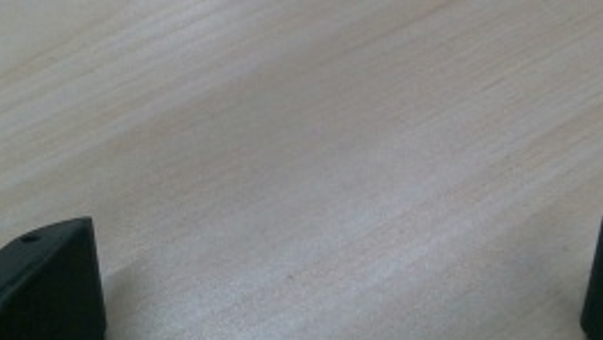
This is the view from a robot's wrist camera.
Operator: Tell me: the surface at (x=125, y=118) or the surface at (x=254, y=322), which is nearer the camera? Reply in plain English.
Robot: The nearer one is the surface at (x=254, y=322).
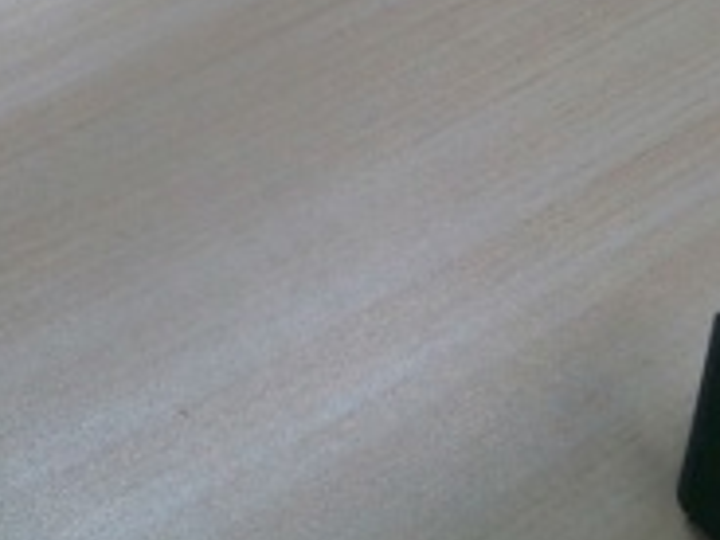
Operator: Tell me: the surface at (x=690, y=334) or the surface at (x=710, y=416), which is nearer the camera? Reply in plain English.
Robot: The nearer one is the surface at (x=710, y=416).
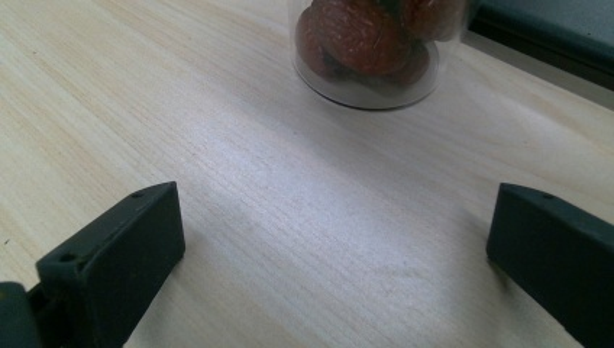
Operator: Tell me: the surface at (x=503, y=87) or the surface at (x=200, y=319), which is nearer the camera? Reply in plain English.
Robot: The nearer one is the surface at (x=200, y=319).
